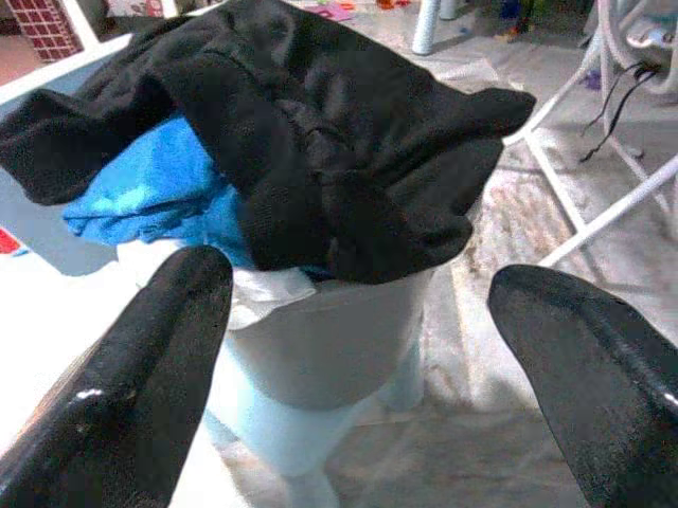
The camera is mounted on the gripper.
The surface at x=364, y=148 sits 11.8in from the camera.
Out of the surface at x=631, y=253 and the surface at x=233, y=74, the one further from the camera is the surface at x=631, y=253.
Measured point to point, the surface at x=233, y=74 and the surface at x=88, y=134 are 4.3in apart.
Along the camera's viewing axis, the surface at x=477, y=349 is 35.9in out.
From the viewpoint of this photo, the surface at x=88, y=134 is 11.0in away.
